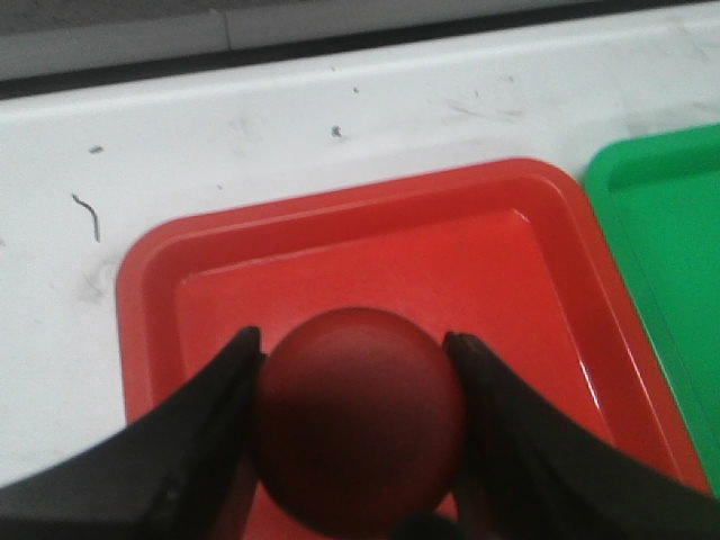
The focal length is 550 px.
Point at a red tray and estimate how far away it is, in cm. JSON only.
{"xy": [491, 252], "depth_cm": 33.3}
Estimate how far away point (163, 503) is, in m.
0.064
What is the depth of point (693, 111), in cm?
38.4
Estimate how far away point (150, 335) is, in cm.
27.3
